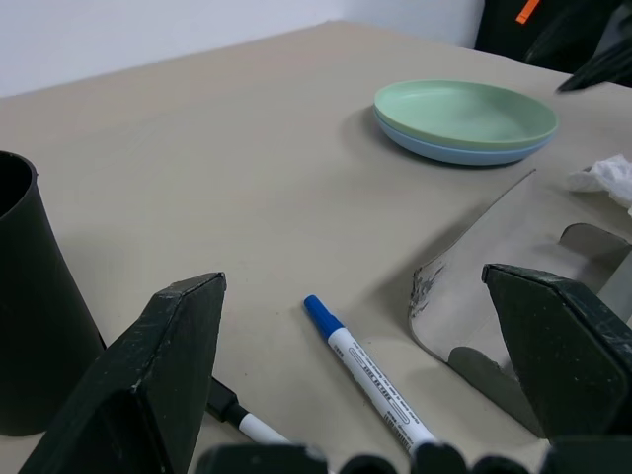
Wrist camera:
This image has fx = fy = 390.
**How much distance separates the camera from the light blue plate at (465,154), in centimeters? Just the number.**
35.1

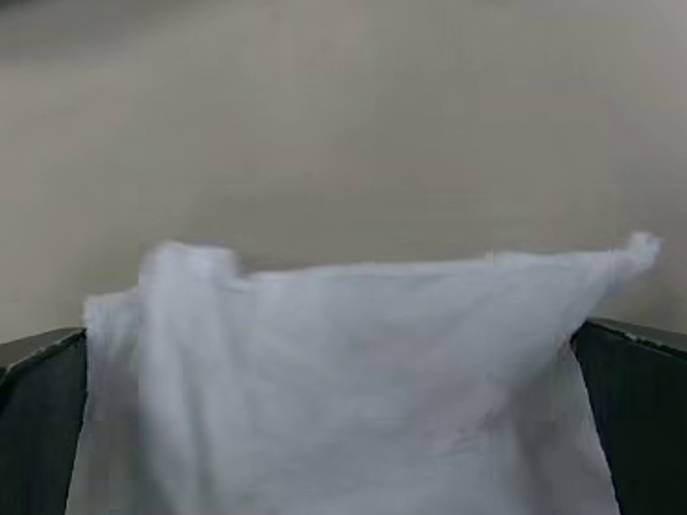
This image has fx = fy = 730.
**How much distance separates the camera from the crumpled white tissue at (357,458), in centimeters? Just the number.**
9.5

